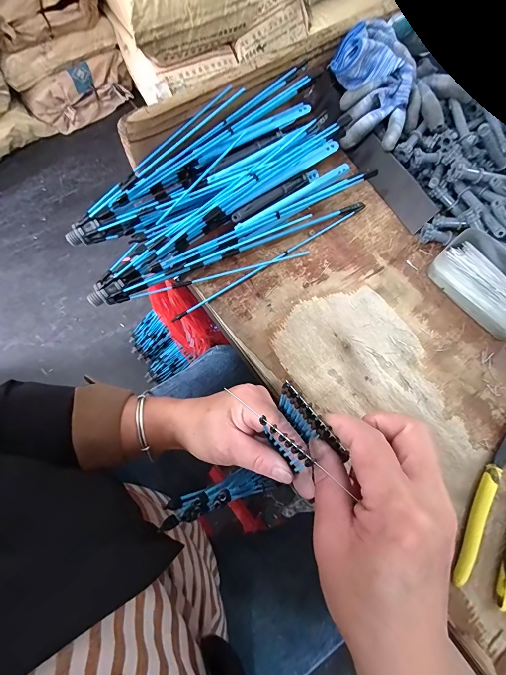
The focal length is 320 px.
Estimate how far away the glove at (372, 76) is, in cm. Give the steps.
Edges: (369, 20), (387, 151)
Physical size ≈ 15.5 cm
Apparent size = sqrt((387 - 369)^2 + (151 - 20)^2) = 132 px
Depth = focal length * physical size / apparent size = 320 * 15.5 / 132 = 37.6 cm
